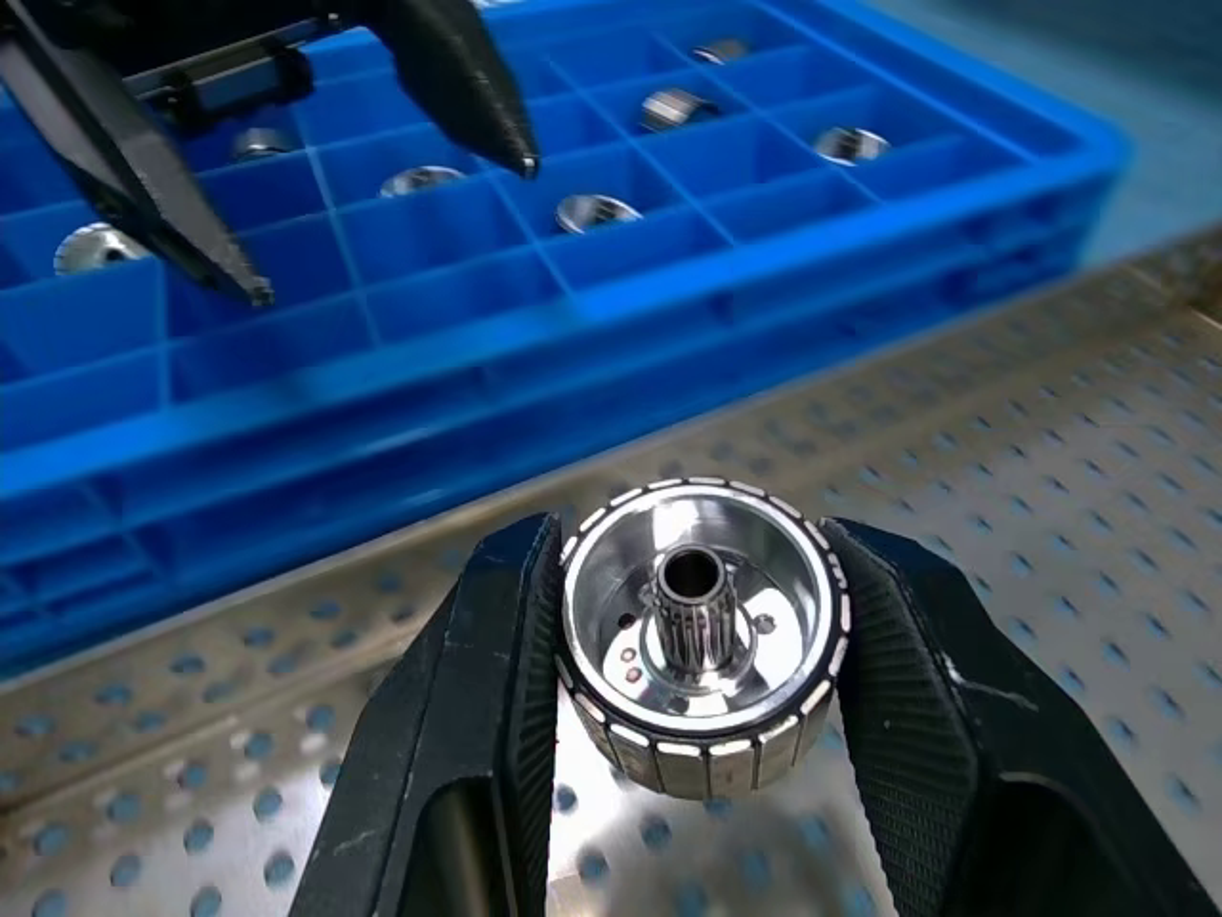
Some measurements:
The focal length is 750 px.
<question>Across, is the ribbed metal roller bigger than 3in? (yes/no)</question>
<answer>no</answer>
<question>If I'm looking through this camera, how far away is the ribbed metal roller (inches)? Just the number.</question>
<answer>3.1</answer>
